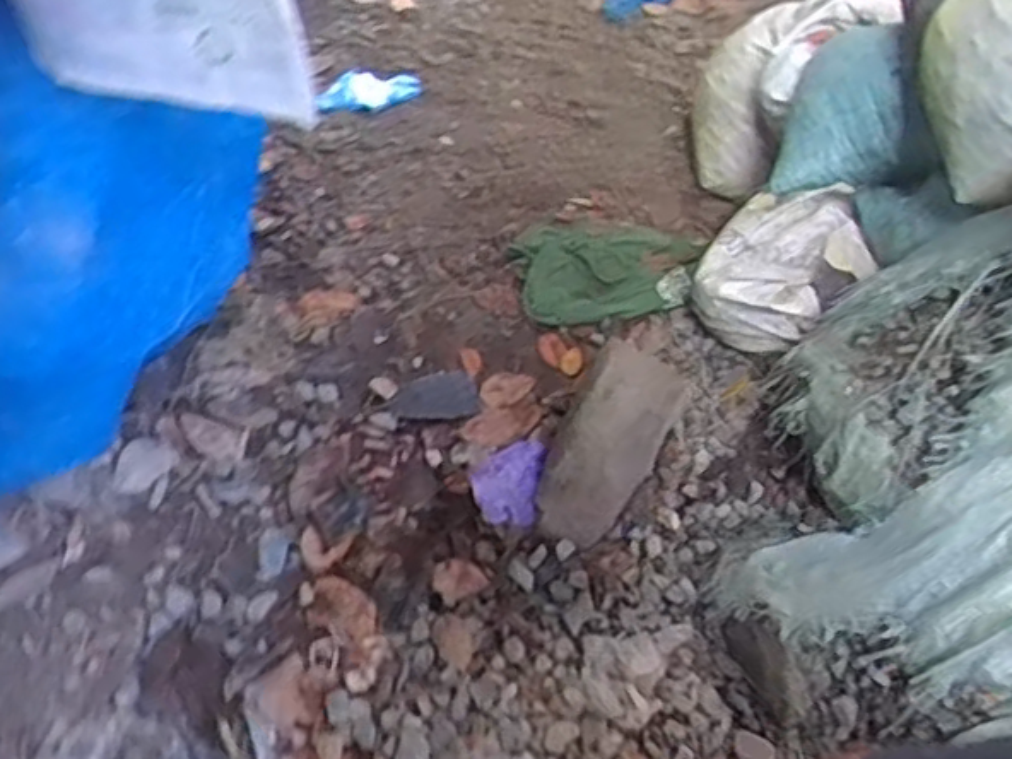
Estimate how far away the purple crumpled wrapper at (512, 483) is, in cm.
110.4
